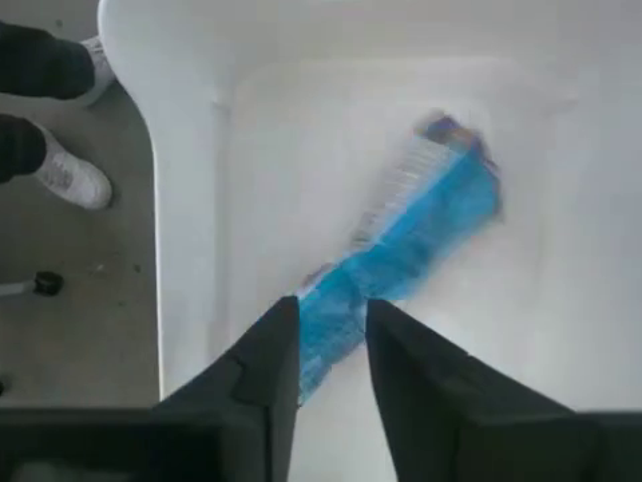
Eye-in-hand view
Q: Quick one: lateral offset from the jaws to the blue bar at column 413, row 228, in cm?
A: right 3.1 cm
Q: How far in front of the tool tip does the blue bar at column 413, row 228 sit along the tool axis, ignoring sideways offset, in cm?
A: around 5.1 cm
